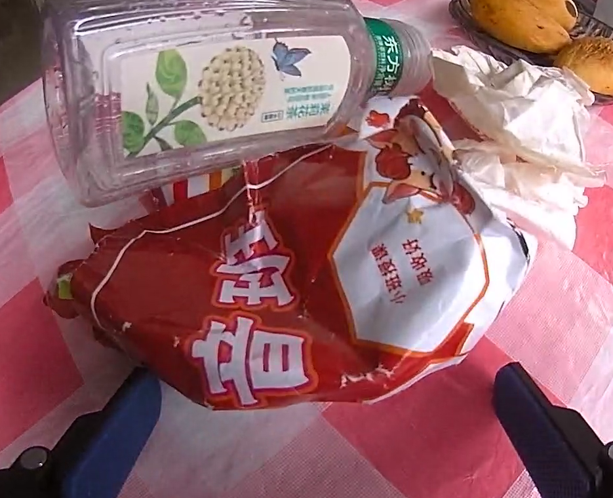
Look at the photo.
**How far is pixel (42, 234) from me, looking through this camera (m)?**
0.142

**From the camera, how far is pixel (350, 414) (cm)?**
10.0

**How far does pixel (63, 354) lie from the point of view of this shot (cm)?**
11.3

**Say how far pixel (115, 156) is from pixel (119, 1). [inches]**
1.4

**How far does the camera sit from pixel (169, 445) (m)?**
0.097

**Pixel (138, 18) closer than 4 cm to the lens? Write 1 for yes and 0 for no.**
0

